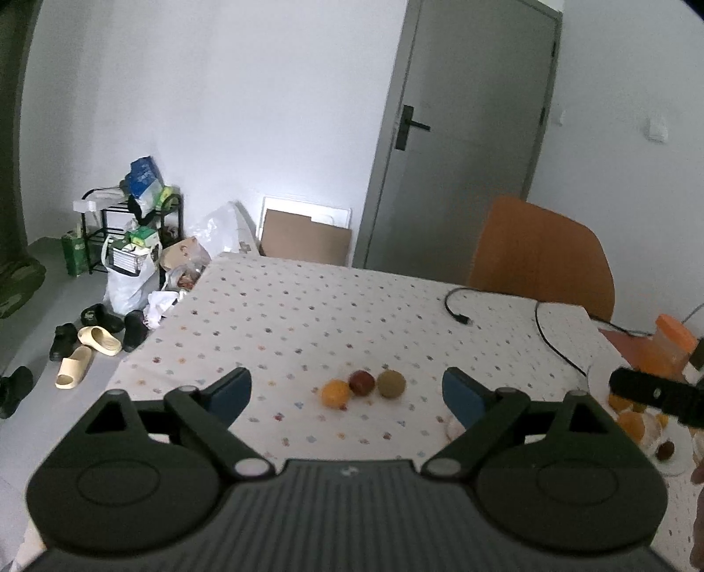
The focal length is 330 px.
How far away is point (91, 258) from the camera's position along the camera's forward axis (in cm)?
158.9

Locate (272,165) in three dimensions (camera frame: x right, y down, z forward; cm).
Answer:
(-40.3, -67.4, 158.7)

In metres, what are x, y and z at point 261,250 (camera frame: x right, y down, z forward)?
(-0.475, -0.239, 1.713)

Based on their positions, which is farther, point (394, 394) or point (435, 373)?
point (435, 373)

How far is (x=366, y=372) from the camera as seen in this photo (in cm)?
29.2

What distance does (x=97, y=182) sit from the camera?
1536 mm

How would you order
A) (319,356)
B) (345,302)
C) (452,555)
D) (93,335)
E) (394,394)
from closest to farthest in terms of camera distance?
(452,555)
(394,394)
(319,356)
(345,302)
(93,335)

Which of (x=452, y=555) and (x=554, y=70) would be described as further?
(x=554, y=70)

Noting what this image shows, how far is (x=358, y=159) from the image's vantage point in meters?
1.59

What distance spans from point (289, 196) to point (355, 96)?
63.2 centimetres

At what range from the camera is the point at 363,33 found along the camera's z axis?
126.0cm

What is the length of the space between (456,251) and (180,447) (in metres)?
1.88

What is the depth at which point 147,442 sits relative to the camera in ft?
0.20

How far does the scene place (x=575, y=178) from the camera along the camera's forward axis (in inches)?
47.95

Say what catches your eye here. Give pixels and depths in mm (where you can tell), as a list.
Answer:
- orange container (671, 347)
- orange chair (541, 255): 750 mm
- black cable (461, 318)

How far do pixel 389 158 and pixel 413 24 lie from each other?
765 millimetres

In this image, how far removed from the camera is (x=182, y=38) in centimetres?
119.8

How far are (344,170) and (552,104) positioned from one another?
127.4cm
